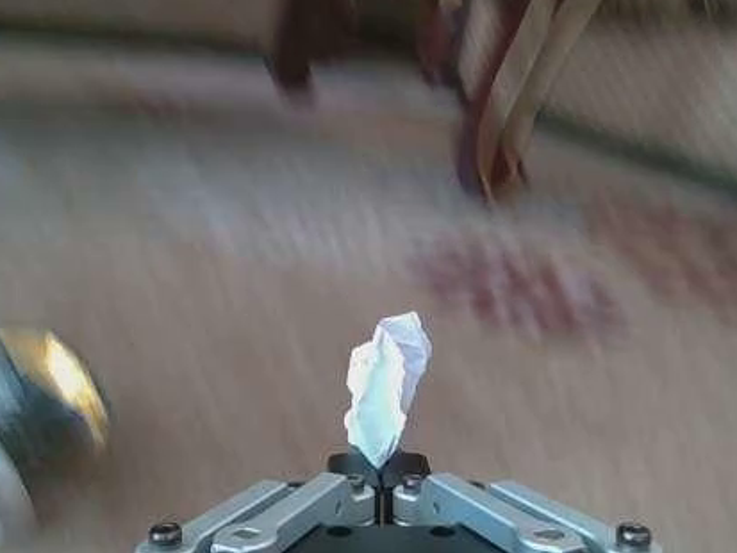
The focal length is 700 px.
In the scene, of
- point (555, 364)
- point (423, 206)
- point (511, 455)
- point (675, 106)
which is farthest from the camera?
point (675, 106)

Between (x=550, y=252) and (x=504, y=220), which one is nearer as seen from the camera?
(x=550, y=252)

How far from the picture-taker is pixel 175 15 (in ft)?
5.599

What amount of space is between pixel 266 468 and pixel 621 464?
0.227 metres

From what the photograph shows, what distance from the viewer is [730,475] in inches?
18.10

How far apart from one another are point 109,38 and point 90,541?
1603mm

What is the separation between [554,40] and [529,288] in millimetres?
349

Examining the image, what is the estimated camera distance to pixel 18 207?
65.9 centimetres

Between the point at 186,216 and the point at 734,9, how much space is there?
0.995 meters

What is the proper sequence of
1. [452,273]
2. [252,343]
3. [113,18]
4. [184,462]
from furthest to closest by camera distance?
1. [113,18]
2. [452,273]
3. [252,343]
4. [184,462]

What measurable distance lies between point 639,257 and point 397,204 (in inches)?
11.84

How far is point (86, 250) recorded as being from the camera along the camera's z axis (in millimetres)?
598

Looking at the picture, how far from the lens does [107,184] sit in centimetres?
76.4

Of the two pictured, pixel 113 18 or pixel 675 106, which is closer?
pixel 675 106

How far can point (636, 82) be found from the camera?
1.392m

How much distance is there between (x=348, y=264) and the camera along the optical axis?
673 mm

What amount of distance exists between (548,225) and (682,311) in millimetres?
238

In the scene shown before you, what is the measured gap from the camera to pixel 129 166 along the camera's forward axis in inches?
32.79

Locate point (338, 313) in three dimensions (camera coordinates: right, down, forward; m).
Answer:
(-0.025, 0.030, 0.574)

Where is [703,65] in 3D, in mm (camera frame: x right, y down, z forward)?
(590, -373, 1267)

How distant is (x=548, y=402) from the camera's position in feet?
1.649

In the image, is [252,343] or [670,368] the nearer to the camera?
[252,343]

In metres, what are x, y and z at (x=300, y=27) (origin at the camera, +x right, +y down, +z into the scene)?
(-0.143, -0.518, 1.470)
